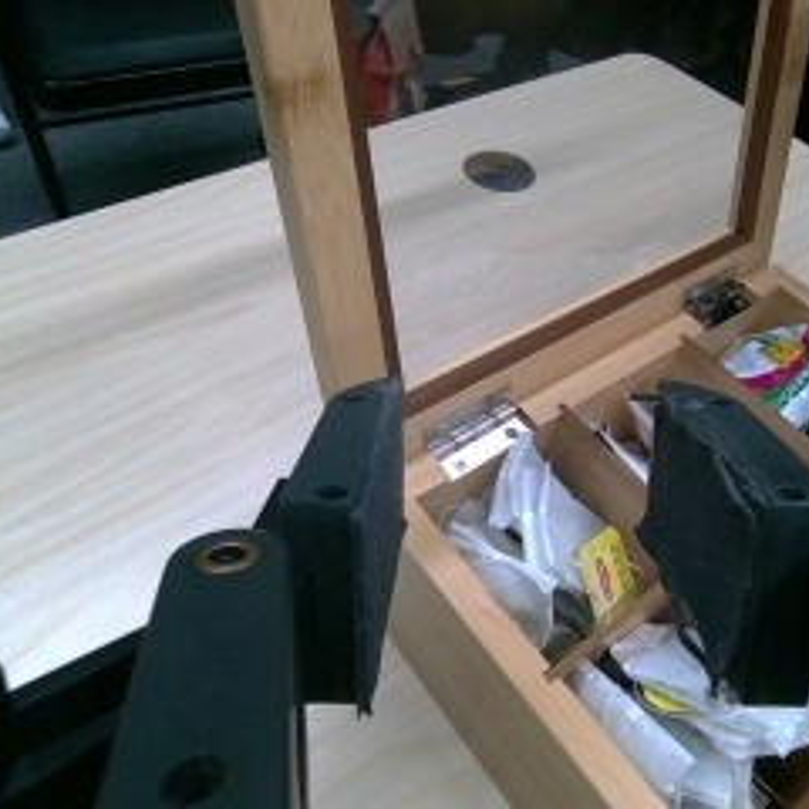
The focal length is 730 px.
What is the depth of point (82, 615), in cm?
27.0
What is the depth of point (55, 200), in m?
1.032
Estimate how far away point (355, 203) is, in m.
0.190
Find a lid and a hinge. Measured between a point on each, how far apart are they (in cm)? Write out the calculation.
Lid: pixel (510, 220), depth ≈ 25.3 cm
Hinge: pixel (487, 426), depth ≈ 25.6 cm
Offset in the image plane ≈ 7.2 cm
Depth offset = 25.6 - 25.3 = 0.3 cm
Distance = sqrt(offset in the image plane^2 + depth offset^2) = sqrt(7.2^2 + 0.3^2) = 7.2 cm
